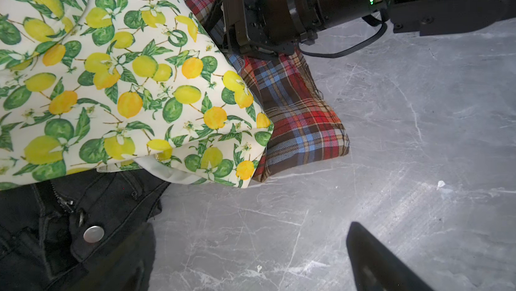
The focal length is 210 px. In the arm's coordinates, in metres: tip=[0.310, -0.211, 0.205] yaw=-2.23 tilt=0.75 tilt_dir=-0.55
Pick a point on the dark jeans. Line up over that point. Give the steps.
Dark jeans: at (25, 239)
Going straight down, the gripper lands at: (265, 198)
Offset right in the picture ≈ -0.238 m
Offset up in the picture ≈ -0.030 m
Picture right, in the arm's axes = (cos(yaw), sin(yaw)) = (cos(-2.23), sin(-2.23)) = (-0.612, -0.790)
Picture up, in the arm's axes = (-sin(yaw), cos(yaw)) = (0.790, -0.612)
Move = offset right × picture right + offset up × picture up = -0.238 × (-0.612, -0.790) + (-0.030) × (0.790, -0.612) = (0.122, 0.206) m
Target = tip + move = (0.310, -0.211) + (0.122, 0.206) = (0.432, -0.005) m
Distance to move = √(0.122² + 0.206²) = 0.239 m
Lined up before the move (within 0.02 m)? 0.239 ≥ 0.02, so no
